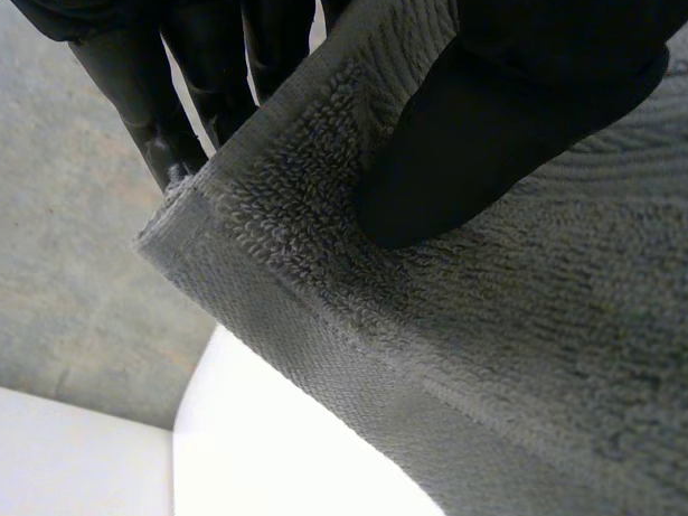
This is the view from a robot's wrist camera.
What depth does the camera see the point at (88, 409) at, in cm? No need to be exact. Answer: 52
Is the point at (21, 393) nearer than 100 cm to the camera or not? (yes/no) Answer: yes
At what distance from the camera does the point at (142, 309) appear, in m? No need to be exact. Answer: 0.53
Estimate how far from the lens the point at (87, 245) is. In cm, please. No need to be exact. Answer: 49
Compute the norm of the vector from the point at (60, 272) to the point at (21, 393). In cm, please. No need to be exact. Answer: 14
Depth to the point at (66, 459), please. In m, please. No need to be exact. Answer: 0.42
